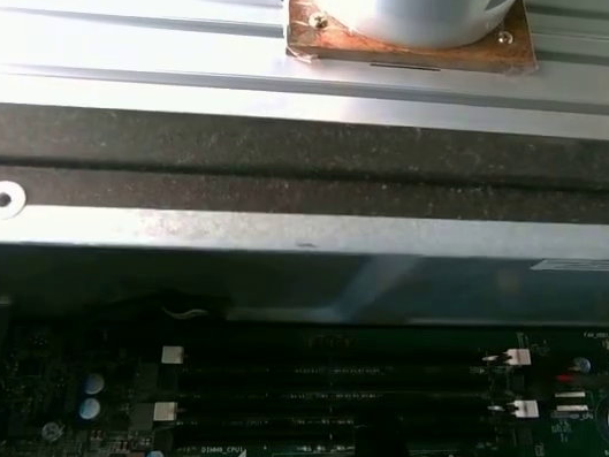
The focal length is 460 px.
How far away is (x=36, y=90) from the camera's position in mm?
251

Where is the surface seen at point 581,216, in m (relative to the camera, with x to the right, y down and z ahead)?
(0.040, -0.002, 0.063)

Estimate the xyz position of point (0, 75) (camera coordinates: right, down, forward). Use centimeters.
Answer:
(-16.6, -8.4, 25.2)

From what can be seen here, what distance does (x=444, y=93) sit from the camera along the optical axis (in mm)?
274

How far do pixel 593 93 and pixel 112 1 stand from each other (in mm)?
309

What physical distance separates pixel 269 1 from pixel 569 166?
0.882 feet

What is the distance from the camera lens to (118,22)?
272 mm

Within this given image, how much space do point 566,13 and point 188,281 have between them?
12.65 inches

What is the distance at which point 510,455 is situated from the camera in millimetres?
191

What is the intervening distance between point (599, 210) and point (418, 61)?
0.774 feet

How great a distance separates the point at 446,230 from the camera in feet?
0.200

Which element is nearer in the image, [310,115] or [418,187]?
[418,187]

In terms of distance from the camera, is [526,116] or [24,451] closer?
[24,451]

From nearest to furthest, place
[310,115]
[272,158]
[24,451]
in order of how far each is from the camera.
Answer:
[272,158] → [24,451] → [310,115]

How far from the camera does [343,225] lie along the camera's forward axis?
0.196ft

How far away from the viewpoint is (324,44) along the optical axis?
0.268 metres

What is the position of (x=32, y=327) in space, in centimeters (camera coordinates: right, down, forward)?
(-11.3, 4.1, 19.3)

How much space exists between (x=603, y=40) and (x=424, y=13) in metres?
0.149

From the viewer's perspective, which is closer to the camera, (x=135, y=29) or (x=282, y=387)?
(x=282, y=387)

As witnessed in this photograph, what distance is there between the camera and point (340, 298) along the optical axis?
0.166 m

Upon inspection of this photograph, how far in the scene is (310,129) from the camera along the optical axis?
62 mm

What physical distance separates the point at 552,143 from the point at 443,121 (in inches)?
8.51

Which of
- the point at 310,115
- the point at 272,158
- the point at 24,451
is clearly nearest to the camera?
the point at 272,158
